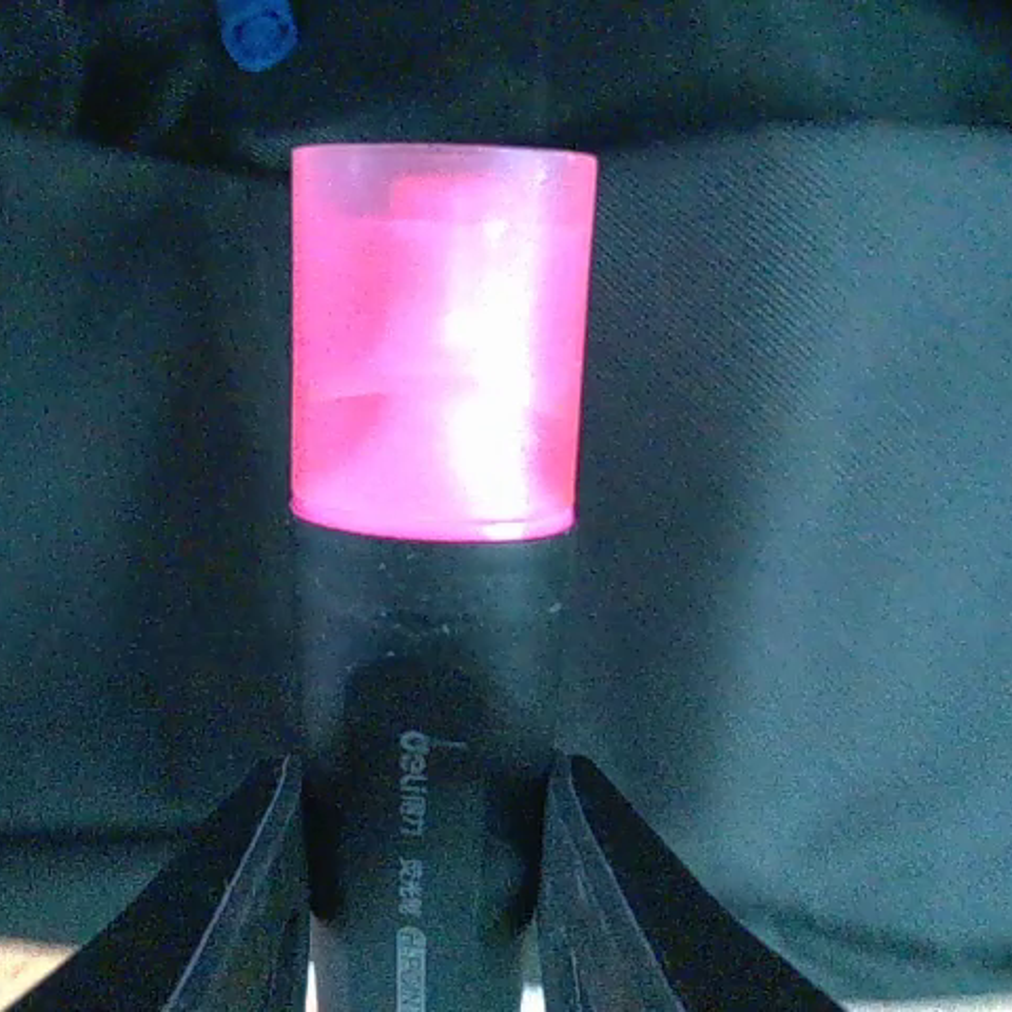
Tell me the width of the pink cap at column 439, row 254 in the real world. The pink cap at column 439, row 254: about 0.028 m.
What's the depth of the pink cap at column 439, row 254 in this frame? 0.071 m.
